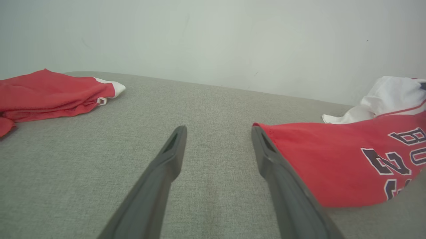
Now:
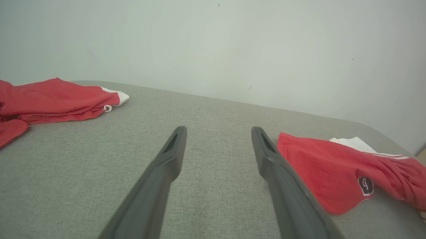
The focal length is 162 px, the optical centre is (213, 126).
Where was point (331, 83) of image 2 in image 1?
[343, 67]
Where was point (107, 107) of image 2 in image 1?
[101, 99]
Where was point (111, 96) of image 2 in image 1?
[105, 87]
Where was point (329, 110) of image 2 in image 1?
[341, 97]
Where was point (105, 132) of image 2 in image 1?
[99, 128]
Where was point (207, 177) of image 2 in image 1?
[217, 178]
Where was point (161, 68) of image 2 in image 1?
[161, 56]
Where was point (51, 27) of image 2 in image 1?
[39, 15]
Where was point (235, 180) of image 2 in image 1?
[249, 180]
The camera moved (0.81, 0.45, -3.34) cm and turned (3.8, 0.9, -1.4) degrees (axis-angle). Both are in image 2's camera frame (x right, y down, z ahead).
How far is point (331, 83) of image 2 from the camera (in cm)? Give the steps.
Same point in image 1: (343, 67)
Lens distortion: small
Corrected for the turn = (343, 67) rotated by (-3.8, -0.9, 1.4) degrees = (337, 83)
Disparity in x = 337 - 331 = 6 px, too small to triangulate
Estimated depth: about 67.5 cm
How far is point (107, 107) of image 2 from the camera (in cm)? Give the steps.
Same point in image 1: (101, 99)
Lens distortion: small
Corrected for the turn = (101, 99) rotated by (-3.8, -0.9, 1.4) degrees = (99, 107)
Disparity in x = 99 - 107 = -8 px, too small to triangulate
Estimated depth: about 30.3 cm
